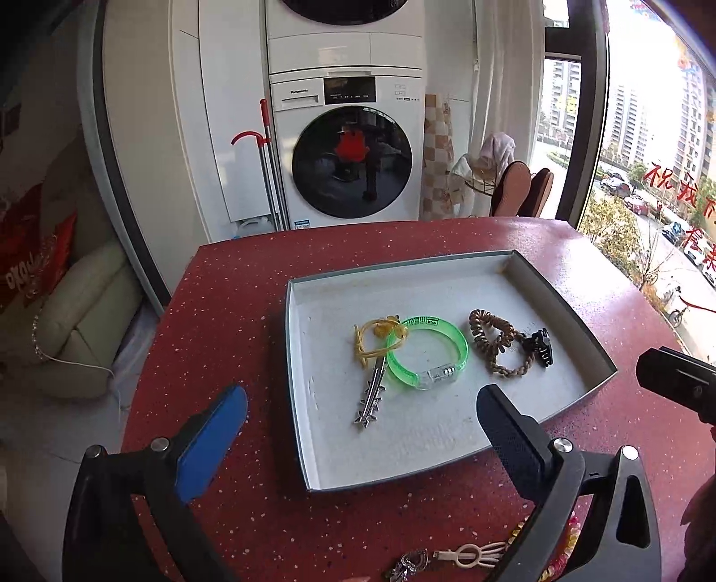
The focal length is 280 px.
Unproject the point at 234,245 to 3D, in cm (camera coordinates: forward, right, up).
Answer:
(41.6, -20.9, 10.0)

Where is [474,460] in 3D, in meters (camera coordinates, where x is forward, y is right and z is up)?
(0.175, 0.087, -0.118)

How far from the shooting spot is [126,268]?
0.765 meters

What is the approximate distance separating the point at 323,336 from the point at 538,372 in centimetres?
21.6

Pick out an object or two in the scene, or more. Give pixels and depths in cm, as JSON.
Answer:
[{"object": "silver hair clip", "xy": [372, 394], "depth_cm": 21.3}]

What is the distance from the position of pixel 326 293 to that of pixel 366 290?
44 millimetres

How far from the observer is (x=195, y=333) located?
279mm

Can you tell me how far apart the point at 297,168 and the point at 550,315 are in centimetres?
102.4

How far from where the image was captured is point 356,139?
93.6 centimetres

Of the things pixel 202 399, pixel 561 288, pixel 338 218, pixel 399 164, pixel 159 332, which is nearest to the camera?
pixel 202 399

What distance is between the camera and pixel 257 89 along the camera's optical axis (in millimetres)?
736

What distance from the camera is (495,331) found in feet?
0.857

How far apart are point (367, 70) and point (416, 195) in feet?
2.049

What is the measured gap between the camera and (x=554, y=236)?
42.4cm

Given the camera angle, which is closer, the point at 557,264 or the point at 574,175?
the point at 557,264

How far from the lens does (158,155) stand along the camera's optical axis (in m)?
0.572

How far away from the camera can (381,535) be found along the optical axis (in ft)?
0.456
